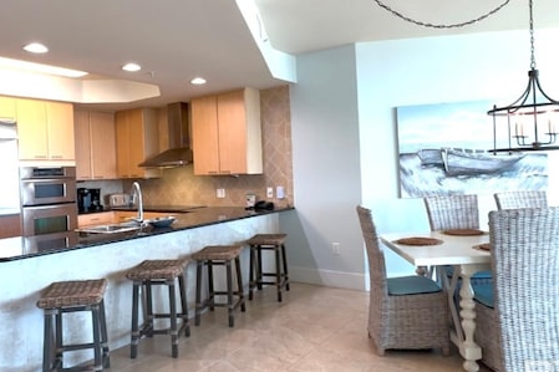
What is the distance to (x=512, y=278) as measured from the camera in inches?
99.1

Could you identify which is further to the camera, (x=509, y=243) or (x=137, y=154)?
(x=137, y=154)

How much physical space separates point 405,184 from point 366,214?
69.1 inches

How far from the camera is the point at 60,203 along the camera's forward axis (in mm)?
5074

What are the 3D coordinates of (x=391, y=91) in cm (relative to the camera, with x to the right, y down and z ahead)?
(118, -101, 459)

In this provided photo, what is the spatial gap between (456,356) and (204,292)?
2.20 meters

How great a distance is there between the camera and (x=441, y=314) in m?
3.00

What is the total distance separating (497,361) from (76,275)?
9.03 ft

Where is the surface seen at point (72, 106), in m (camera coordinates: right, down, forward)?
(-2.70, -1.04, 5.35)

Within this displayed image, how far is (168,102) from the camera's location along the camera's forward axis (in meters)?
5.78

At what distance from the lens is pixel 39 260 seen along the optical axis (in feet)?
8.84

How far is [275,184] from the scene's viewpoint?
523 centimetres

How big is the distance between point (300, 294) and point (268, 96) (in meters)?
2.37

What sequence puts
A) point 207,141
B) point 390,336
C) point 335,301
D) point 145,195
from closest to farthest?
point 390,336
point 335,301
point 207,141
point 145,195

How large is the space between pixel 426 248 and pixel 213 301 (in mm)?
2081

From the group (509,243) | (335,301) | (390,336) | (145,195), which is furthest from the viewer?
(145,195)

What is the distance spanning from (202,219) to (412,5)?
265cm

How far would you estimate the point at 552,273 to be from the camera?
2521mm

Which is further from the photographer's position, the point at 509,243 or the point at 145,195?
the point at 145,195

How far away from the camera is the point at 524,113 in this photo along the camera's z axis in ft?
9.33

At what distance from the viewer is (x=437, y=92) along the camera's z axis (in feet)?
14.8

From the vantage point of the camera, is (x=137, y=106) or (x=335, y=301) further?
(x=137, y=106)

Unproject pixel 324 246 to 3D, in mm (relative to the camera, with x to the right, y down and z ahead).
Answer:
(503, 697, 4941)
